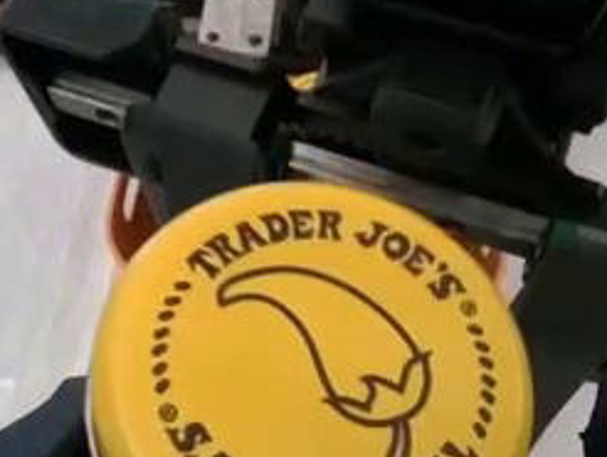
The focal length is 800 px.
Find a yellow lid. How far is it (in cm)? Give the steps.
Pixel: (309, 384)
Opposite edges: (92, 398), (531, 398)
Span in pixels = 531 − 92 = 439 px
Physical span ≈ 4.5 cm
Distance = focal length × physical span ÷ span in pixels = 800 × 4.5 ÷ 439 = 8.2 cm
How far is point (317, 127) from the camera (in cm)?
16.3
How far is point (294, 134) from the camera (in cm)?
16.3
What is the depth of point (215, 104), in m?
0.155
